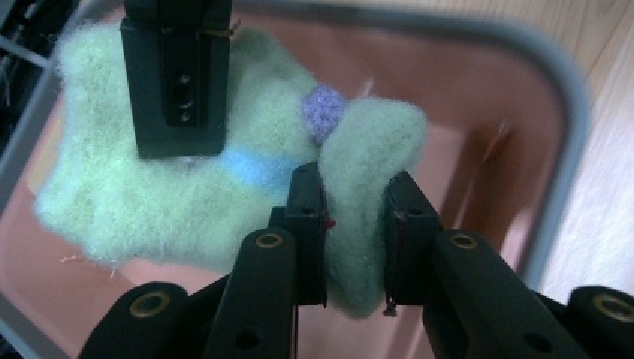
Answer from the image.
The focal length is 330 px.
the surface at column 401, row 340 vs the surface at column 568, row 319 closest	The surface at column 568, row 319.
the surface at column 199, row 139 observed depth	8.4 centimetres.
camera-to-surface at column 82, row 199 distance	7.7 centimetres.
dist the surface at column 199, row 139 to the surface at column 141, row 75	2.1 centimetres.
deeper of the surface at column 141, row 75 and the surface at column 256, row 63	The surface at column 256, row 63.
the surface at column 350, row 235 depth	8.6 centimetres.
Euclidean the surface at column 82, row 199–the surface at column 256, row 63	5.7 centimetres.
